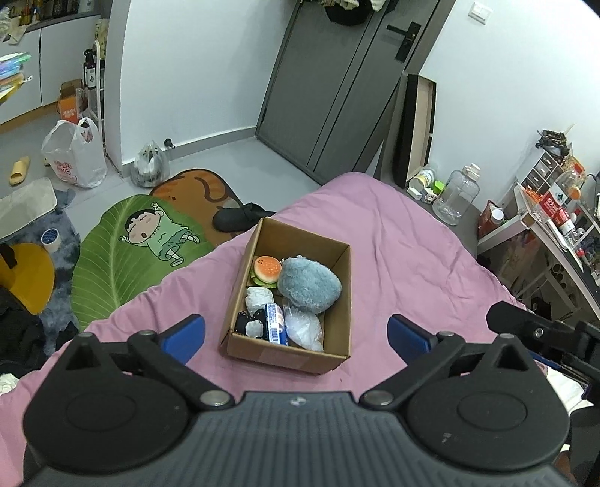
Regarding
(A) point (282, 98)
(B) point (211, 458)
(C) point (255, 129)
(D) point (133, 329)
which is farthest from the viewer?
(C) point (255, 129)

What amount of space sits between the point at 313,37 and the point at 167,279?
1428 millimetres

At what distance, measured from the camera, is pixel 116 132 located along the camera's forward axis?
3.244 feet

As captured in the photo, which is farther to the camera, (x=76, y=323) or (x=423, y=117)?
(x=423, y=117)

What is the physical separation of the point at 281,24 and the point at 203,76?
1.781 feet

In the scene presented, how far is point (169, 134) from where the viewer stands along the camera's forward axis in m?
1.21

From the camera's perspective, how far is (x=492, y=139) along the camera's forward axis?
0.90 m

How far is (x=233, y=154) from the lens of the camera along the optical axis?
1.53m

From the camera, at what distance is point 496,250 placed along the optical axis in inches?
40.28

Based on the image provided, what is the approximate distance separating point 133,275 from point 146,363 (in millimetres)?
947

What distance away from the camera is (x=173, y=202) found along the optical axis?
1134mm

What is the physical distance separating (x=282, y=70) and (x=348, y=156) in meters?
0.65

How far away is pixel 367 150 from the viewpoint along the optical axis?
52.04 inches

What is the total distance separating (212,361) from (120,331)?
0.14 m

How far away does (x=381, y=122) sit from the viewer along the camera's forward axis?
3.938 ft

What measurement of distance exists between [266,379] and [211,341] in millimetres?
95

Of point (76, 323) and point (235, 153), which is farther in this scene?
point (235, 153)

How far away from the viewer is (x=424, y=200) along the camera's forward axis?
0.92 metres

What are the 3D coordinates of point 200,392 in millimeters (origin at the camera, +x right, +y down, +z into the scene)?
(-24, 36, 61)

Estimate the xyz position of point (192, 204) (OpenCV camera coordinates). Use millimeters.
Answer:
(-463, -202, 1164)

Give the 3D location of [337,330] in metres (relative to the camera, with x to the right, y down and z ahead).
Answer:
(0.057, 0.116, 0.385)

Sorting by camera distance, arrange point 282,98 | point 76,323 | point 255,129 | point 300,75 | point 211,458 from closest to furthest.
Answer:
point 211,458 → point 76,323 → point 300,75 → point 282,98 → point 255,129

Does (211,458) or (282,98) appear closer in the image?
(211,458)
